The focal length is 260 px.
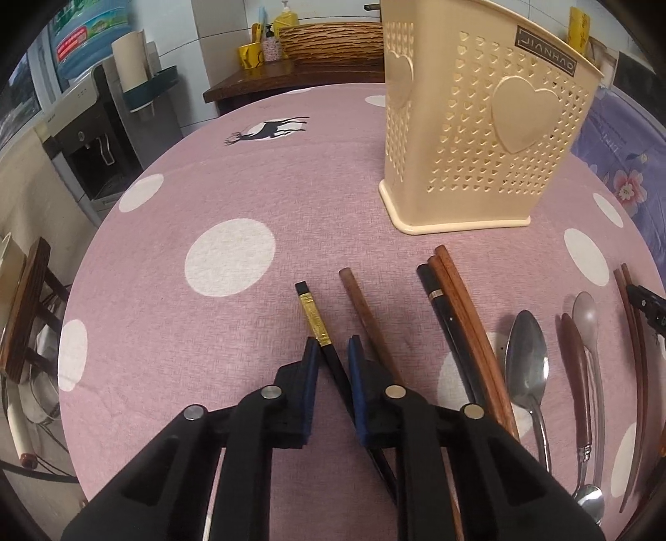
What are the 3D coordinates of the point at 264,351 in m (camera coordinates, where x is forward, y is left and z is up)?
(0.130, 0.037, -0.038)

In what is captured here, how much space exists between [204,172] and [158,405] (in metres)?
0.23

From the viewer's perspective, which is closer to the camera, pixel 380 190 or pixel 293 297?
pixel 293 297

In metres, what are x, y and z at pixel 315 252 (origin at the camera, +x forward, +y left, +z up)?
(0.164, 0.012, 0.017)

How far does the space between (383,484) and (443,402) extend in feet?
0.17

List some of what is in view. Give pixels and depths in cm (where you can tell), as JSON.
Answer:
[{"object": "metal spoon", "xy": [526, 362], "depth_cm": 9.9}, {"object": "brown-handled utensil", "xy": [576, 366]}, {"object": "wicker basket", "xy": [328, 40]}, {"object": "gold band", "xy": [316, 325]}, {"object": "cream perforated utensil holder", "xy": [478, 124], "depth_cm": 9.7}, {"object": "pale spoon", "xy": [585, 312]}]

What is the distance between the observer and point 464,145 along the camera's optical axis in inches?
4.33

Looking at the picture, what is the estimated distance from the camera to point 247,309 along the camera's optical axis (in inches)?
5.68

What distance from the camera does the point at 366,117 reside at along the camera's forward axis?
0.28 m

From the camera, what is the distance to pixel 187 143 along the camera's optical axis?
289 mm

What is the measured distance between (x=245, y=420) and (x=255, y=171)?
0.22m

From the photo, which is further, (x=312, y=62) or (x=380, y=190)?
(x=312, y=62)

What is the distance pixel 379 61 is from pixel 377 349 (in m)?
0.76

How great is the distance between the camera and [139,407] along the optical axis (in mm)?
109

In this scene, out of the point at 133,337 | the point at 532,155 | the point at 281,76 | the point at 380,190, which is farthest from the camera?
the point at 281,76

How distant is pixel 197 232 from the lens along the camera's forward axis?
0.599 feet

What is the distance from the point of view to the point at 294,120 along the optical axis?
28.8 cm

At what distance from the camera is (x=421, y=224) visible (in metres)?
0.16
